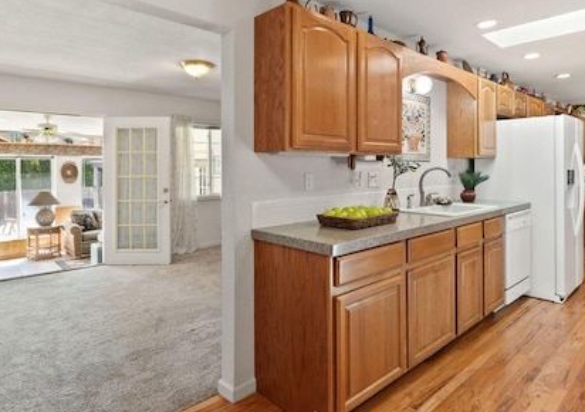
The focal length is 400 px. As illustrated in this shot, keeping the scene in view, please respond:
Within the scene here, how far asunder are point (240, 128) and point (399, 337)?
145cm

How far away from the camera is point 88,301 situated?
4.06m

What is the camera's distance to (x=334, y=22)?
7.37ft

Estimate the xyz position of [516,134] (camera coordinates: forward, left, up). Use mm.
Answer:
(3810, -2209, 714)

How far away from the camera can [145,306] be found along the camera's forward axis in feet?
12.7

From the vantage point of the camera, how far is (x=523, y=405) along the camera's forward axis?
81.6 inches

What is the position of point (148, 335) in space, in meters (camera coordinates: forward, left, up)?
(3.17, 1.09, -0.98)

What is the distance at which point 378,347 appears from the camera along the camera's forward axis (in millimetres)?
2095

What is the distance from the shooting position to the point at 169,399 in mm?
2285

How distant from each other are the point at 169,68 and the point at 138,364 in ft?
10.7

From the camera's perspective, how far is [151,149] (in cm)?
575

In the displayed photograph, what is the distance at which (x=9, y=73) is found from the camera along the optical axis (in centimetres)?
467

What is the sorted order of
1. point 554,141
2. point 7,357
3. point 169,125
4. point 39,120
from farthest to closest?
1. point 39,120
2. point 169,125
3. point 554,141
4. point 7,357

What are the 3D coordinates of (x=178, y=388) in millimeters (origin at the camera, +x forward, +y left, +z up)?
(2405, 650, -1041)

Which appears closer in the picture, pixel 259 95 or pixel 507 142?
pixel 259 95

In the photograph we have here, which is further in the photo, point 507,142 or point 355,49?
point 507,142

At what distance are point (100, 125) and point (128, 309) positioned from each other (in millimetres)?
6000

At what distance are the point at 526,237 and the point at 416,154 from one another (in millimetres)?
1284

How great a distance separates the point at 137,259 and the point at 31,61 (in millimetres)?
2711

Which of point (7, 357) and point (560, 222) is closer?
point (7, 357)

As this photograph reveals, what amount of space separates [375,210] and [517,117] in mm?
3196

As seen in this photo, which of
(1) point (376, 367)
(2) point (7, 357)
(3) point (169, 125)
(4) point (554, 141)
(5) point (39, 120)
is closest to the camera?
(1) point (376, 367)

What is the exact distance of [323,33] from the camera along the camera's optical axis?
2.20 metres
